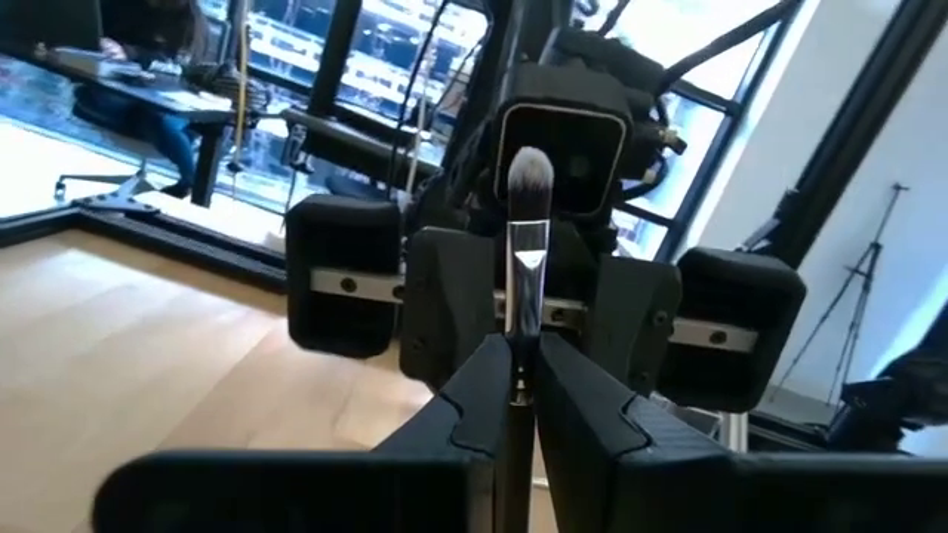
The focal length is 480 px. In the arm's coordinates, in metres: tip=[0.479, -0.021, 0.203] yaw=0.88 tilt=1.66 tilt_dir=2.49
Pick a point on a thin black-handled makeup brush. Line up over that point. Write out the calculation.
Thin black-handled makeup brush: at (525, 253)
Where the gripper would land: below the image
Gap right in the image ≈ -0.010 m
Gap up in the image ≈ -0.005 m (as if seen from straight overhead; perspective puts the point's pixel above the landing spot)
Image right, in the arm's axes = (cos(yaw), sin(yaw)) = (cos(0.88), sin(0.88)) = (0.637, 0.771)
Image up, in the arm's axes = (-sin(yaw), cos(yaw)) = (-0.771, 0.637)
Move = gap right × image right + gap up × image up = -0.010 × (0.637, 0.771) + (-0.005) × (-0.771, 0.637) = (-0.003, -0.011) m
Goal = tip + move = (0.479, -0.021) + (-0.003, -0.011) = (0.476, -0.032) m
Length of the move = √((-0.003)² + (-0.011)²) = 0.011 m
Lined up before the move (within 0.02 m)? 0.011 < 0.02, so yes
